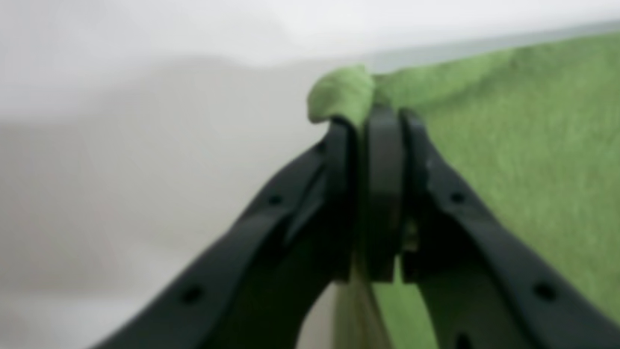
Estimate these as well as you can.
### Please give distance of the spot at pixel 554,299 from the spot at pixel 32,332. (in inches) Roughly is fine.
8

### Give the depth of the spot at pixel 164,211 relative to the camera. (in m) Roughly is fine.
0.17

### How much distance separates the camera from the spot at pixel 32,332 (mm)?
194

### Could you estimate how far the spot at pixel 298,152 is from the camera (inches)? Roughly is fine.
6

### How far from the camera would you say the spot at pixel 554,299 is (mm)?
57

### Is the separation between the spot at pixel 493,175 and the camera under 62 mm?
Nope

